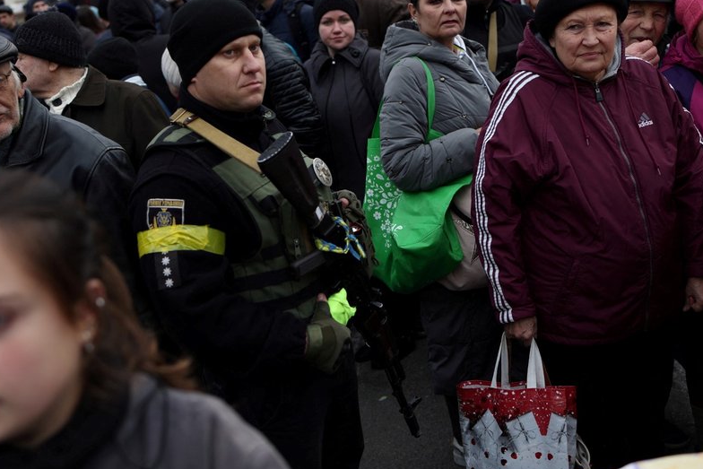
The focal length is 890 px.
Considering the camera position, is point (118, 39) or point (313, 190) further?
point (118, 39)

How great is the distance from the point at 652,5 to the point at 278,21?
333 centimetres

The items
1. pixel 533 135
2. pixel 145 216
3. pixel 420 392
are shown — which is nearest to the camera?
pixel 145 216

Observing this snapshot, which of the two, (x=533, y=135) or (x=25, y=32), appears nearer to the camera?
(x=533, y=135)

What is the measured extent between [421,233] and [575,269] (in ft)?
2.12

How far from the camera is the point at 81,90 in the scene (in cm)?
409

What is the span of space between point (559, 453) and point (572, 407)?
0.53 ft

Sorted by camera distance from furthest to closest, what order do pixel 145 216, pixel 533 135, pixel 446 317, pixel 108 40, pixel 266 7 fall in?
1. pixel 266 7
2. pixel 108 40
3. pixel 446 317
4. pixel 533 135
5. pixel 145 216

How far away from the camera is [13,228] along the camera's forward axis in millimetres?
1264

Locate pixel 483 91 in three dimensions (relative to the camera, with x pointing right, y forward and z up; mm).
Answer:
(577, 3884, 627)

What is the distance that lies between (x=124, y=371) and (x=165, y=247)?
110cm

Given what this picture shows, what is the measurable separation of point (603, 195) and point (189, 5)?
4.93 feet

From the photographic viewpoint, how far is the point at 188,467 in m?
1.34

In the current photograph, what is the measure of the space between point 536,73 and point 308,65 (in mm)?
2272

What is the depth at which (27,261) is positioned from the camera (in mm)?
1251

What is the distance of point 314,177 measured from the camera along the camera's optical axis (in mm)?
2844

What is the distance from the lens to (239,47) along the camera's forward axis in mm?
2713

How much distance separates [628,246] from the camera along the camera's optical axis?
3.06 metres

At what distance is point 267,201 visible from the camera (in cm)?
260

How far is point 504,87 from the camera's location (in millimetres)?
3199

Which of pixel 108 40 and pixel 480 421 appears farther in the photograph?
pixel 108 40

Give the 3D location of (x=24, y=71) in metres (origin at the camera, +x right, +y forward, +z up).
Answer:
(-1.54, 4.12, 0.77)

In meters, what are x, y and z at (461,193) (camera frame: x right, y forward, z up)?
(0.44, 3.58, 0.17)
